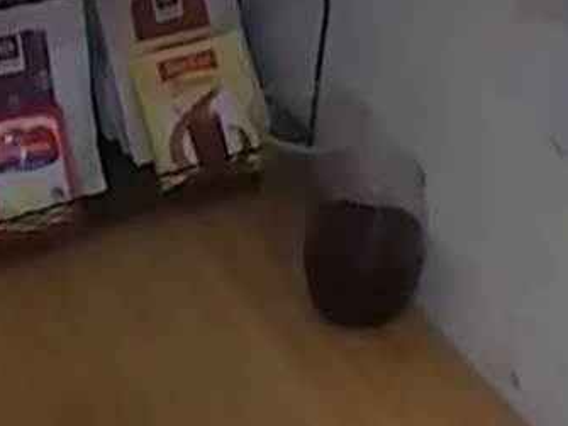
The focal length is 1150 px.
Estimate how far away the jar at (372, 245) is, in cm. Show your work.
Edge pixels: (365, 143), (365, 326)
True size ≈ 12.9 cm
Size in the image = 326 - 143 = 183 px
Distance from the camera = focal length * true size / size in the image = 1150 * 12.9 / 183 = 81.1 cm
